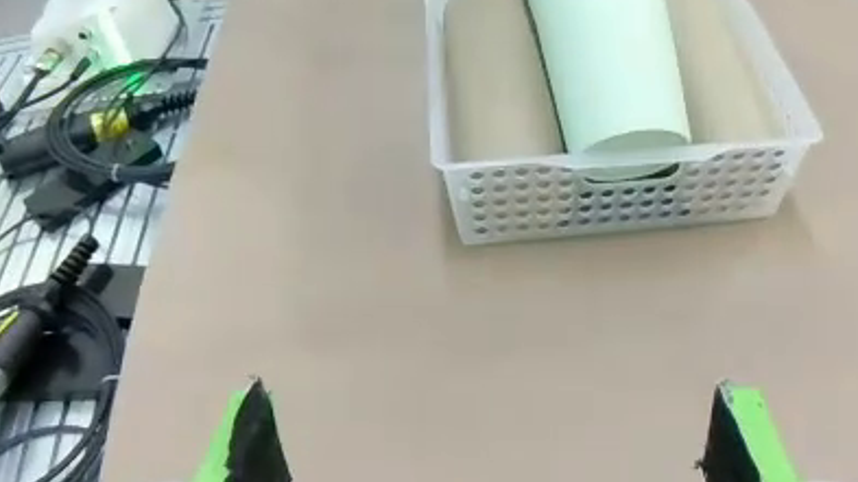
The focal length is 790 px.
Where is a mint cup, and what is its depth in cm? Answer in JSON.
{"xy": [603, 16], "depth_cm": 42.0}
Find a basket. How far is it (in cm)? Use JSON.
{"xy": [623, 197], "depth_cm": 43.0}
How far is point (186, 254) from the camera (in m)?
0.46
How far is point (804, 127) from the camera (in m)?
0.41
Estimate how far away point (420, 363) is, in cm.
39.8
